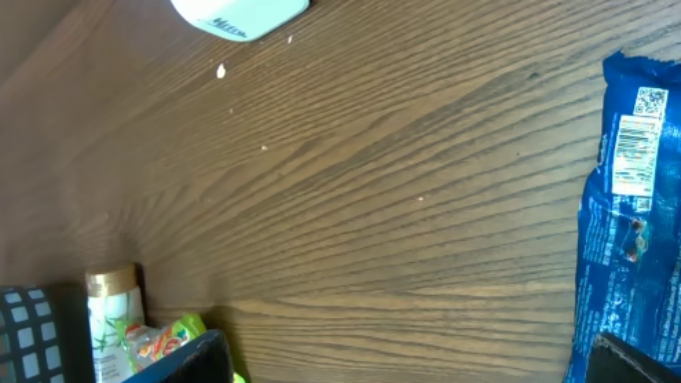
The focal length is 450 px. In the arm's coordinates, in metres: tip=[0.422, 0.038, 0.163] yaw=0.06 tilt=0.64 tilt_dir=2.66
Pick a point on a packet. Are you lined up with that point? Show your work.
Packet: pixel (658, 208)
Going straight down, the gripper lands at: (577, 228)
Error right in the picture ≈ 0.038 m
Error up in the picture ≈ 0.017 m
Picture right, in the arm's axes = (cos(yaw), sin(yaw)) = (cos(0.06), sin(0.06)) = (0.998, 0.060)
Picture up, in the arm's axes = (-sin(yaw), cos(yaw)) = (-0.060, 0.998)
Move = error right × picture right + error up × picture up = 0.038 × (0.998, 0.060) + 0.017 × (-0.060, 0.998) = (0.037, 0.019) m
New position = tip + move = (0.422, 0.038) + (0.037, 0.019) = (0.459, 0.057) m
Distance to move = √(0.037² + 0.019²) = 0.042 m
Lined up (within 0.02 m)? 0.042 ≥ 0.02, so no
